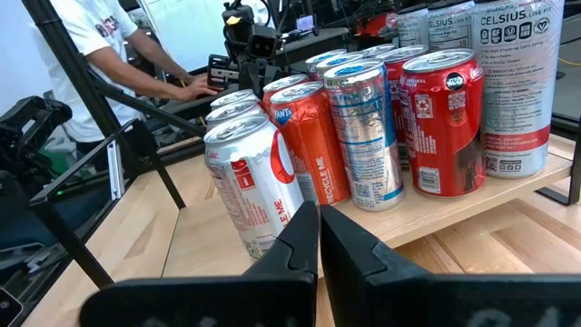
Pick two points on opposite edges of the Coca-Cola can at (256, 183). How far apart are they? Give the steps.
Real size ≈ 6.1 cm
Edge pixels: (222, 199), (292, 167)
Apparent size = sqrt((292 - 222)^2 + (199 - 167)^2) = 77 px
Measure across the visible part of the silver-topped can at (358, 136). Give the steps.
Real size ≈ 4.9 cm
Edge pixels: (338, 140), (394, 131)
Apparent size = sqrt((394 - 338)^2 + (140 - 131)^2) = 57 px
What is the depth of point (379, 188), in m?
0.275
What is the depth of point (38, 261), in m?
1.449
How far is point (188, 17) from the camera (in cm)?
303.9
